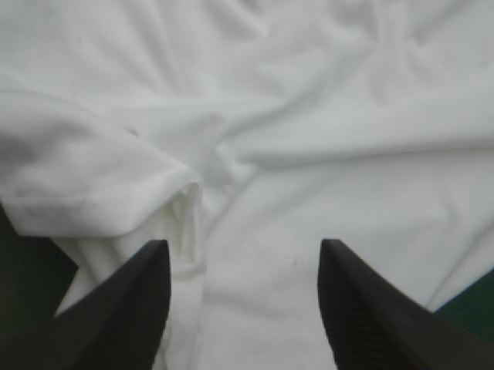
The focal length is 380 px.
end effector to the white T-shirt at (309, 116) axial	13.4 cm
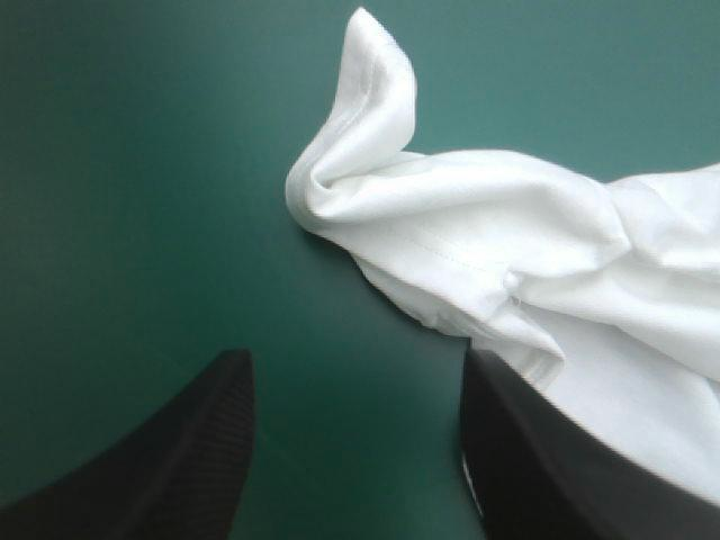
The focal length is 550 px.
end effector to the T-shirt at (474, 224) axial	9.8 cm
